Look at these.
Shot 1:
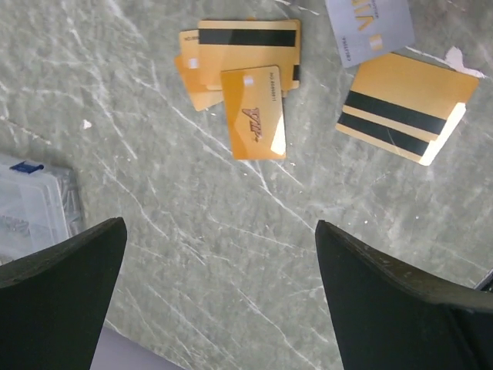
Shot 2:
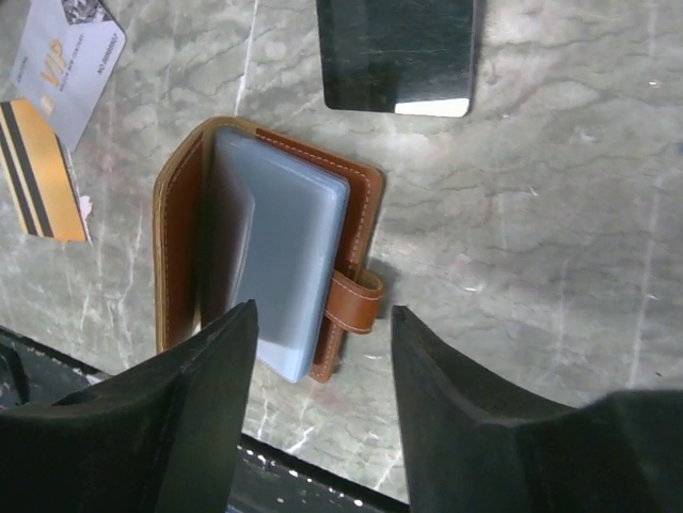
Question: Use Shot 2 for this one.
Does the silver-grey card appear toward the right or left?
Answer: left

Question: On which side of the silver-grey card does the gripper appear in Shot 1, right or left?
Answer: left

